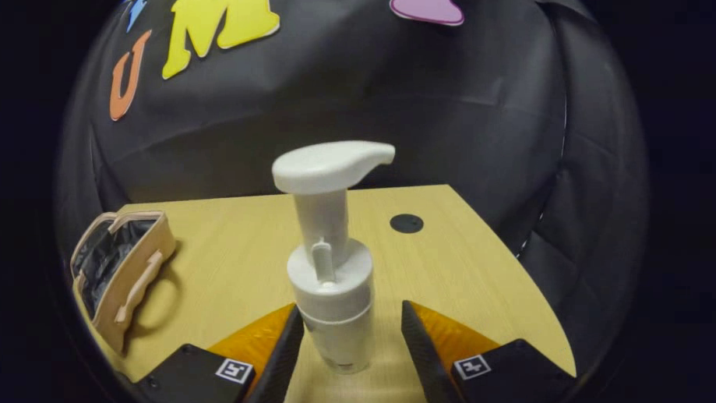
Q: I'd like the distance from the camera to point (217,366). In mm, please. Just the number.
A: 65
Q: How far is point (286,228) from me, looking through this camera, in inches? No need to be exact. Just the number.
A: 16
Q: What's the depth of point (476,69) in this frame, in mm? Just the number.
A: 448
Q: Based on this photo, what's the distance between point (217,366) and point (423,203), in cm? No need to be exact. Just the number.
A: 45
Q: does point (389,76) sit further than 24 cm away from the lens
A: Yes.
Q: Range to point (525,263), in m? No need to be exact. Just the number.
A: 0.67
